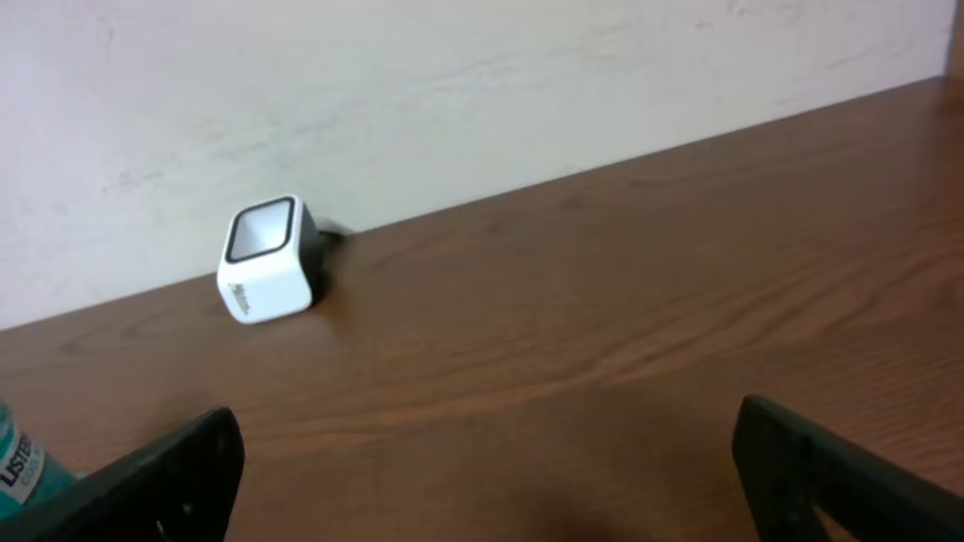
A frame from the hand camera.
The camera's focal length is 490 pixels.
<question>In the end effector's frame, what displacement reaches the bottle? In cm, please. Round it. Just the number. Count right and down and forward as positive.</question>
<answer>-25, 15, 13</answer>
